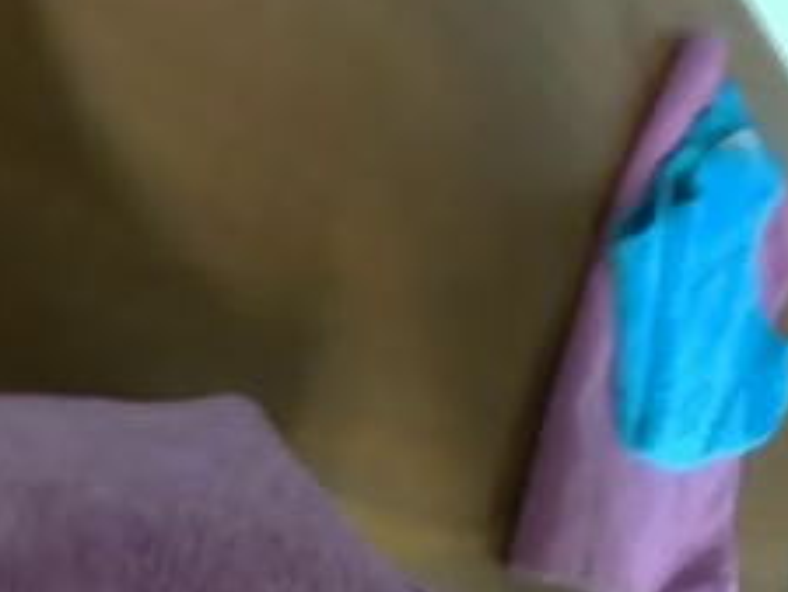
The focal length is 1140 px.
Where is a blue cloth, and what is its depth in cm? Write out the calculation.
Location: (702, 359)
Edges: (701, 114), (709, 461)
Size in pixels = sqrt((709 - 701)**2 + (461 - 114)**2) = 347 px
Real size ~ 19.7 cm
Depth = focal length * real size / size in pixels = 1140 * 19.7 / 347 = 64.7 cm
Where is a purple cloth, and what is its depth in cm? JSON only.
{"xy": [625, 534], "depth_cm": 60.8}
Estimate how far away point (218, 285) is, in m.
0.337
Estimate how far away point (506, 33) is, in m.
0.450
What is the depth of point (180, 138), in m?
0.315
